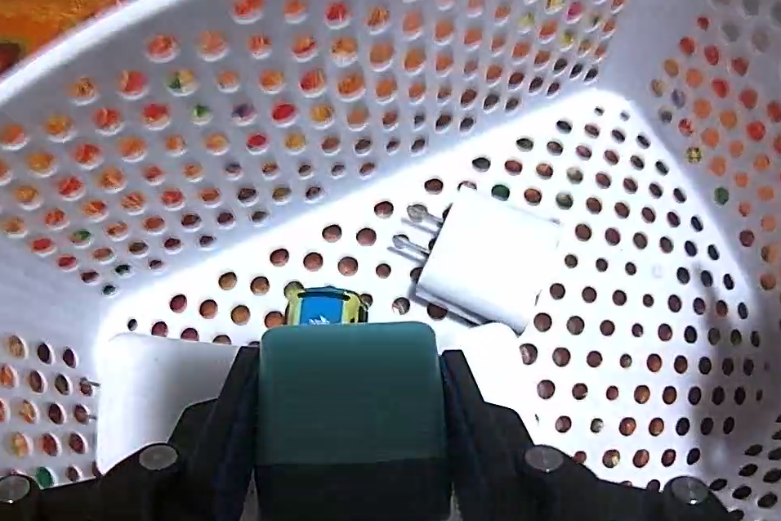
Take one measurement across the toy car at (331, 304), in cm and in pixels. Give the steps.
Actual span ≈ 2.9 cm
Edge pixels: (288, 306), (365, 304)
Span in pixels = √((365 − 288)² + (306 − 304)²) = 77 px
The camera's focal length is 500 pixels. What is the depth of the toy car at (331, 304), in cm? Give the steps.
Depth = focal length × actual span ÷ span in pixels = 500 × 2.9 ÷ 77 = 18.8 cm
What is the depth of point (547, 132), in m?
0.23
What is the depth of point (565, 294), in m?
0.20
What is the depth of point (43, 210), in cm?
15.2
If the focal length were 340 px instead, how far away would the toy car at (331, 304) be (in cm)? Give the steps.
Depth = focal length × actual span ÷ span in pixels = 340 × 2.9 ÷ 77 = 12.8 cm
